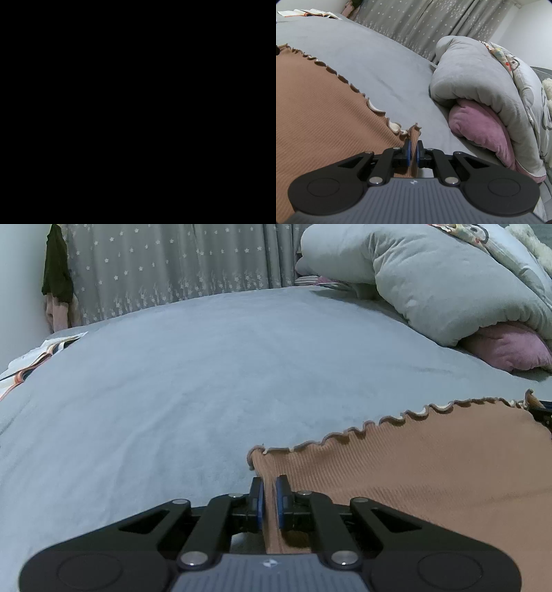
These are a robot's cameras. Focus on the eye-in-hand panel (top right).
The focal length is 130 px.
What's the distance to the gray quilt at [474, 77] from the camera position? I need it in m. 0.255 metres
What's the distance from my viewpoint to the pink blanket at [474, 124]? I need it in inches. 9.3 inches
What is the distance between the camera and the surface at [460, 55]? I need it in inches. 13.3 inches
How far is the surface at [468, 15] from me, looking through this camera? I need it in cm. 151.5 centimetres
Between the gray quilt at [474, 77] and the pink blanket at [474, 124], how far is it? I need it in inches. 4.0 inches
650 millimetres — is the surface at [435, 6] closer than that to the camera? no
